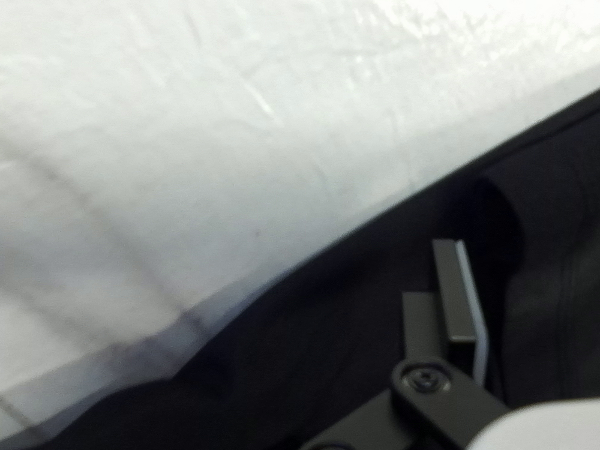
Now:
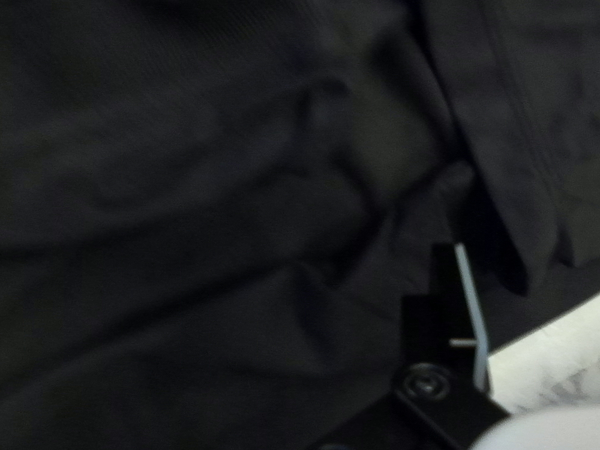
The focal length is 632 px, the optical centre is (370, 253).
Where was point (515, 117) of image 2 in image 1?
out of view
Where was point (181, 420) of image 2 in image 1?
out of view
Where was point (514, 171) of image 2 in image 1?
out of view
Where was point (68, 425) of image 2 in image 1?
out of view
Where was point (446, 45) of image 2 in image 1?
out of view
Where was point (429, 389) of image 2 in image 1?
on the gripper
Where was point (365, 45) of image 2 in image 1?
out of view
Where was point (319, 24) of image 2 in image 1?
out of view
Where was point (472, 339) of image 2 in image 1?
on the gripper
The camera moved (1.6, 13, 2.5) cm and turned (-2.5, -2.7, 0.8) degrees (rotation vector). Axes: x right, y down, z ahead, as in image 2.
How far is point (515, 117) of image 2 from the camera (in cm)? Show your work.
In image 1: out of view, so can't triangulate
Depth by eye ≈ 23.0 cm
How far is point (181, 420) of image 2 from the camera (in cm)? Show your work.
In image 1: out of view, so can't triangulate
Depth by eye ≈ 24.9 cm
